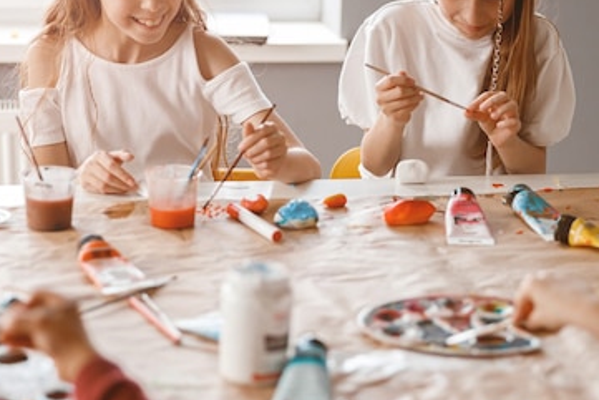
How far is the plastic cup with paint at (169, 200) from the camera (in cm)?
183.7
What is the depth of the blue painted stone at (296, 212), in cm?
186.8
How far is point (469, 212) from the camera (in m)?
1.897
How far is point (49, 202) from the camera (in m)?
1.798
